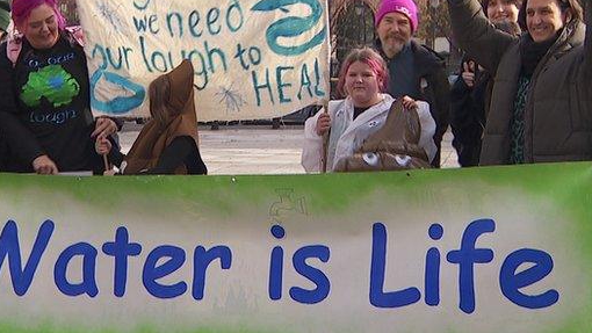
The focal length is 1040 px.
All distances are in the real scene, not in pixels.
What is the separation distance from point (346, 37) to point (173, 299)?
196ft

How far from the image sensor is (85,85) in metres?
5.44

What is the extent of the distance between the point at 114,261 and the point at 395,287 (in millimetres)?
1307

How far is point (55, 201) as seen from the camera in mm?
4870

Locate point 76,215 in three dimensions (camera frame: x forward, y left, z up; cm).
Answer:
(485, 103, -23)

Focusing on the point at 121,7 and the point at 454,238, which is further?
the point at 121,7

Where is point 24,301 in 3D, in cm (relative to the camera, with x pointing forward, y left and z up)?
(488, 127, -63)

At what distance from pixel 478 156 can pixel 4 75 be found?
2496 mm

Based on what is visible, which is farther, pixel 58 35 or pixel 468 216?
pixel 58 35

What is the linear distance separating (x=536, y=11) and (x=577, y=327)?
1.36m

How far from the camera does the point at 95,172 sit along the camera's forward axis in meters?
5.51

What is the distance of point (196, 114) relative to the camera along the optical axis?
17.3 ft

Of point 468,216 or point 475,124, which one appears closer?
point 468,216

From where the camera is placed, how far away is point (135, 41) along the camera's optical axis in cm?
531

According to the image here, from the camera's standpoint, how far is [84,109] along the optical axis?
5.44 meters

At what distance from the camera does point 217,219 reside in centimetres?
470

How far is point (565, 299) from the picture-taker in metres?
4.29

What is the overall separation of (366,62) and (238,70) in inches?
27.5

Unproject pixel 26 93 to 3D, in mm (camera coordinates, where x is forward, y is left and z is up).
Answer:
(5319, 1389, 376)

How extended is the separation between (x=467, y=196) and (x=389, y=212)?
339mm

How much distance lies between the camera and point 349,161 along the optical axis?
478 centimetres
